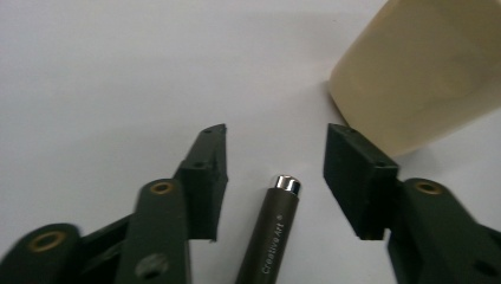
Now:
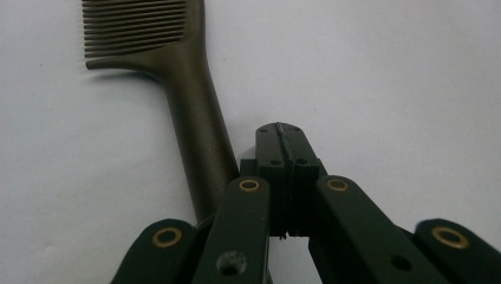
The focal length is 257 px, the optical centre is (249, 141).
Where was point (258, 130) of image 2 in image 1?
on the gripper
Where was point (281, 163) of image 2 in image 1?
on the gripper
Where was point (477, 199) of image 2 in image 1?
out of view
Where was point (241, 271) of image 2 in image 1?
on the gripper
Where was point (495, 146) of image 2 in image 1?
out of view
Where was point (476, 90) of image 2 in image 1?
out of view
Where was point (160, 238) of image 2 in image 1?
on the gripper
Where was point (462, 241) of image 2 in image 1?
on the gripper
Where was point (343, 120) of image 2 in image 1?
out of view
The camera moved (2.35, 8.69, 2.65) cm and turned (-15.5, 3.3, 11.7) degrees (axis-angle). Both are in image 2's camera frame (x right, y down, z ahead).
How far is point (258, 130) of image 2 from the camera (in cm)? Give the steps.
Same point in image 1: it moves with the camera, so can't triangulate
Depth by eye ≈ 10.4 cm
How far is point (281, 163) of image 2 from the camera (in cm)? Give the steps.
Same point in image 1: it moves with the camera, so can't triangulate
Depth by eye ≈ 7.7 cm
